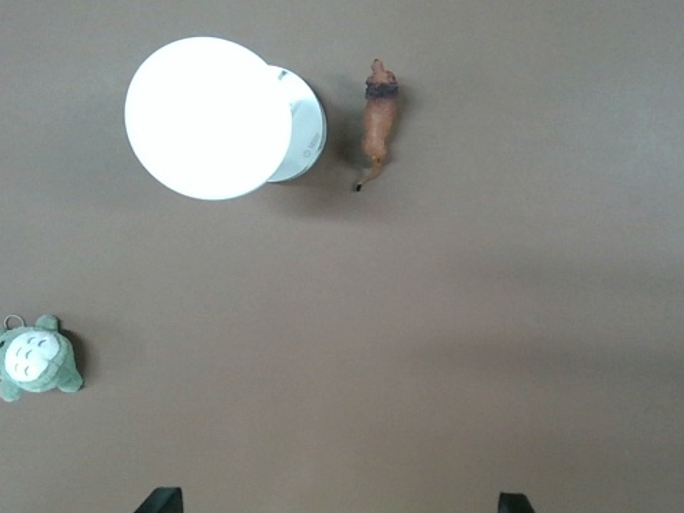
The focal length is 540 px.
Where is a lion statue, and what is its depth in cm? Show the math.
Pixel: (379, 123)
Endpoints: (372, 180), (385, 68)
Apparent span = sqrt((385 - 372)^2 + (180 - 68)^2) = 113 px
True span ≈ 12.3 cm
Distance = focal length * true span / apparent span = 540 * 12.3 / 113 = 58.8 cm
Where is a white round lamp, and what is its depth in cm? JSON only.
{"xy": [218, 117], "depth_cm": 38.0}
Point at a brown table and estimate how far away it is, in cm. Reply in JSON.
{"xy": [591, 330], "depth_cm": 64.9}
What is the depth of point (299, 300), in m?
0.645
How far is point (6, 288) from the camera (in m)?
0.647
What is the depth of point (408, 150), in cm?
59.9
